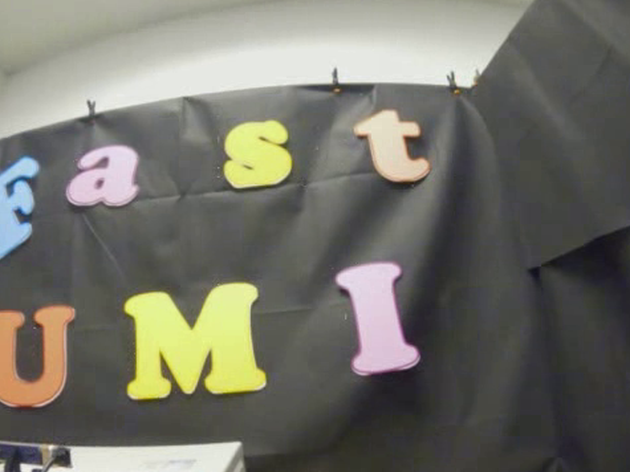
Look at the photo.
Prompt: The spot at (439, 170) and the spot at (272, 9): how much farther off is the second one?
(1) 58.8 cm
(2) 33.2 cm
Response: (1) 58.8 cm

Prompt: Report the point-to-point distance between the spot at (578, 237) and the spot at (218, 147).
(1) 100.8 cm
(2) 50.1 cm
(3) 24.9 cm
Response: (1) 100.8 cm

Prompt: camera to the spot at (578, 237) distance pls
(1) 42.1 cm
(2) 81.1 cm
Response: (2) 81.1 cm

Prompt: Give me the range from the camera to the spot at (218, 147).
(1) 124.7 cm
(2) 241.6 cm
Response: (1) 124.7 cm

